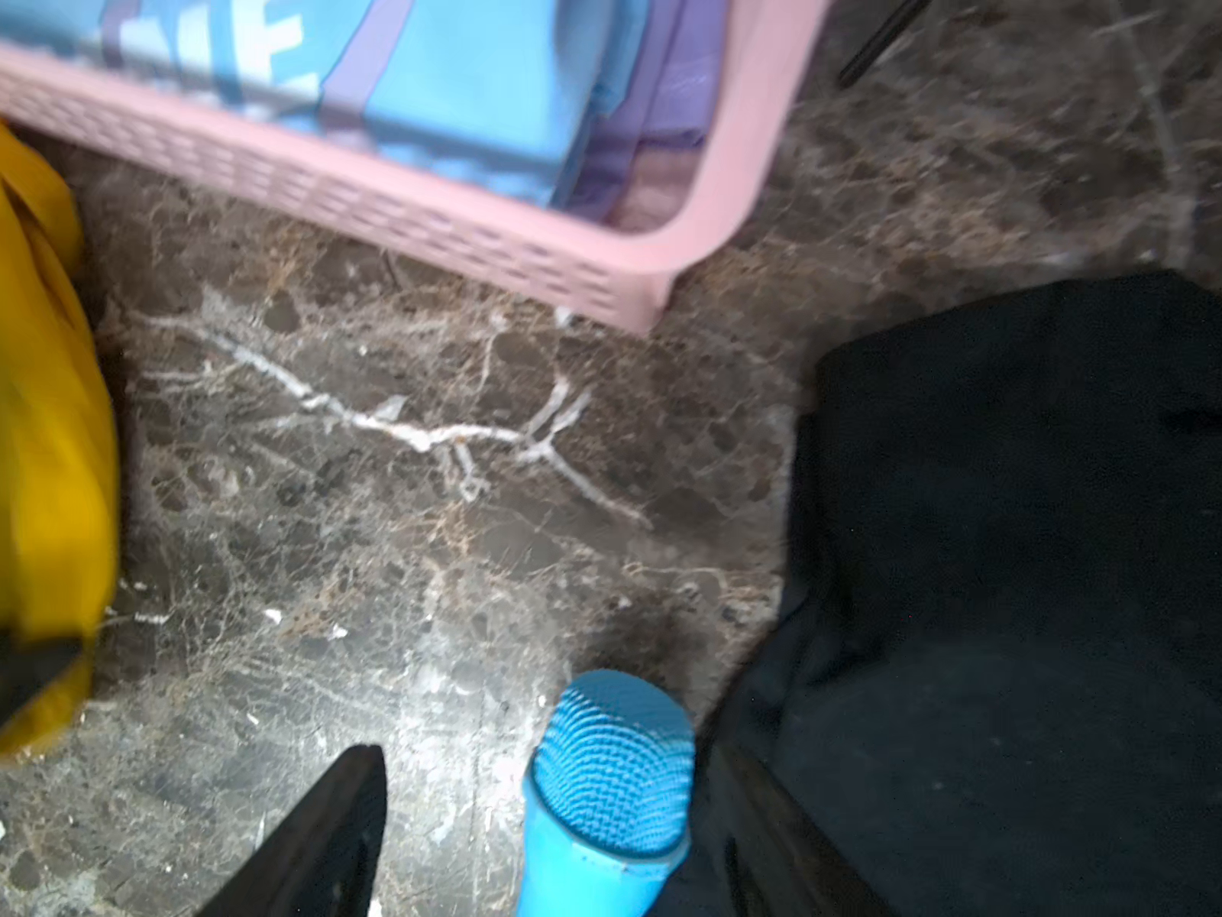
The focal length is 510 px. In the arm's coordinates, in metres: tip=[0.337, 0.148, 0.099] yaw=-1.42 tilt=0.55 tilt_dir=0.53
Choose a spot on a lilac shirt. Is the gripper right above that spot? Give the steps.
Lilac shirt: at (676, 121)
Where the gripper would land: (598, 637)
Offset right in the picture: about 0.027 m
Offset up in the picture: about 0.158 m
Picture right, in the arm's axes = (cos(yaw), sin(yaw)) = (cos(-1.42), sin(-1.42)) = (0.150, -0.989)
Picture up, in the arm's axes = (-sin(yaw), cos(yaw)) = (0.989, 0.150)
Move = offset right * picture right + offset up * picture up = 0.027 * (0.150, -0.989) + 0.158 * (0.989, 0.150) = (0.160, -0.003) m
Goal = tip + move = (0.337, 0.148) + (0.160, -0.003) = (0.497, 0.145) m
Distance to move = sqrt(0.160^2 + (-0.003)^2) = 0.160 m
Lined up (within 0.02 m)? 0.160 >= 0.02, so no
